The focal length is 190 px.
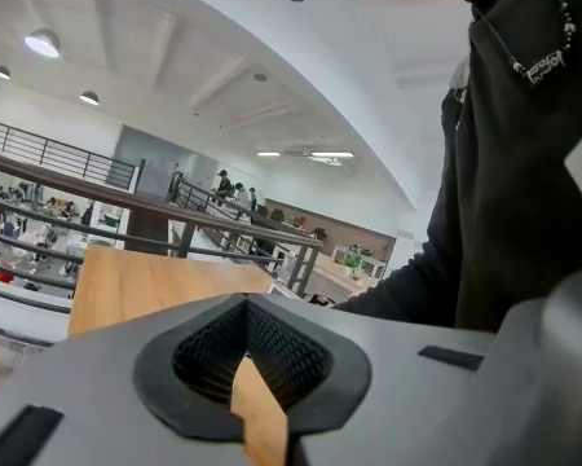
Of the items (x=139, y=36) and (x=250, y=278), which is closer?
(x=250, y=278)

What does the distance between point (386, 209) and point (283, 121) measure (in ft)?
11.233

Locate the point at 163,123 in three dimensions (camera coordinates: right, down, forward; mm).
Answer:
(-3772, -3257, 4470)

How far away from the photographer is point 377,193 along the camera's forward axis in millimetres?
5010

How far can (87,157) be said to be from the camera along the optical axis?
3318 millimetres

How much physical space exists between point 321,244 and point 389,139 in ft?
5.862

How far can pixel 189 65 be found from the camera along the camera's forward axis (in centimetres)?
295.0

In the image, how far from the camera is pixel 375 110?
2.013 m

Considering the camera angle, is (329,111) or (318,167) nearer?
(329,111)

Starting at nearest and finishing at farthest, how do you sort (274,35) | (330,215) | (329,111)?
(274,35)
(329,111)
(330,215)

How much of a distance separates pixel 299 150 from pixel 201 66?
3.508 m

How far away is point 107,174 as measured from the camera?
3.944 meters

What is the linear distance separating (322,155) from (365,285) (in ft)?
12.730

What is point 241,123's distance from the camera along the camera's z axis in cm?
506.1

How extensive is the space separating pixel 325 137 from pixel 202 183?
14.639 ft

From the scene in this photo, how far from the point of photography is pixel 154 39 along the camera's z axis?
2003 mm

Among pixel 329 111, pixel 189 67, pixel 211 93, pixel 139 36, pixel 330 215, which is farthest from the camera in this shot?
pixel 330 215

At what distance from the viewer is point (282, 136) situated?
5558 mm

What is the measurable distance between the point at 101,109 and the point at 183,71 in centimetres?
274.0

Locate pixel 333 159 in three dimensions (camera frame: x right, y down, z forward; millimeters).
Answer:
(1165, -1902, 5004)

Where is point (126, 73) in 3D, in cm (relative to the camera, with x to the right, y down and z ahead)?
(-419.7, -414.0, 288.3)

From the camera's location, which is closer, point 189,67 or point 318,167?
point 189,67

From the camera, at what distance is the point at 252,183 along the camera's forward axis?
715.4 centimetres
